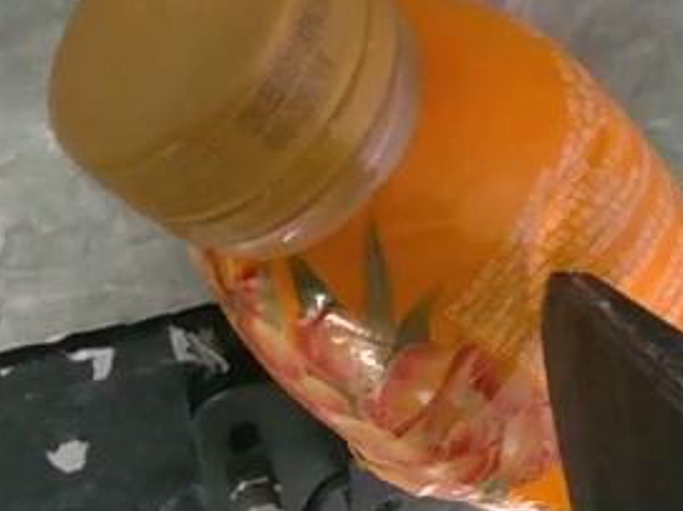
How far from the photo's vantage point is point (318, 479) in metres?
0.253

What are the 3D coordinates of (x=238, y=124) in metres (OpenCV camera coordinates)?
(-0.012, -0.015, 0.127)

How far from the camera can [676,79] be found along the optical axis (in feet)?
0.662

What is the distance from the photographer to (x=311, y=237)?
0.470 feet

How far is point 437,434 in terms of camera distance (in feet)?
0.504

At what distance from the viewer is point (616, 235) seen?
0.498 ft

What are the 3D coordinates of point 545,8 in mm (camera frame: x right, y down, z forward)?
(34, -41, 181)

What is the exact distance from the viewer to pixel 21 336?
20.6 cm

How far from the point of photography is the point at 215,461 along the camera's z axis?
0.237 metres

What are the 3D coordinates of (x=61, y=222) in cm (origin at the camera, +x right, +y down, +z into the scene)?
(-4.8, -0.6, 18.7)

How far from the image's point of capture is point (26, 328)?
205 mm

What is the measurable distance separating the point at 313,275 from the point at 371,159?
0.019 meters

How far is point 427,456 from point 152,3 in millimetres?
73

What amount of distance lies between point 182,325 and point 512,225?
91mm

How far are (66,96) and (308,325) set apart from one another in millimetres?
44

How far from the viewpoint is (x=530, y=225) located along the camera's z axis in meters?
0.145
